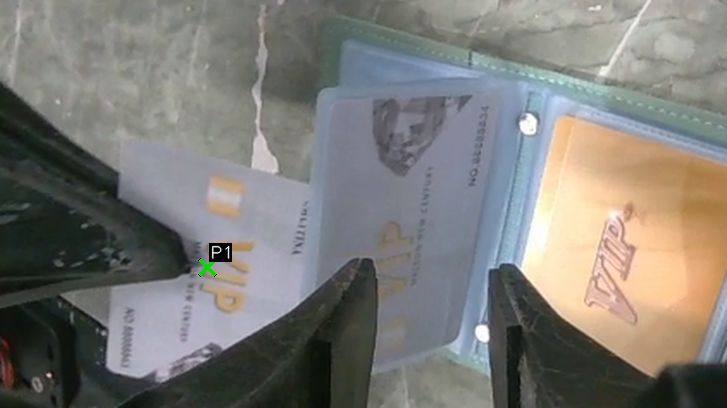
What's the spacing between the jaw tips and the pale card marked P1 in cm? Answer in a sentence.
The Euclidean distance from the gripper fingertips to the pale card marked P1 is 7.5cm.
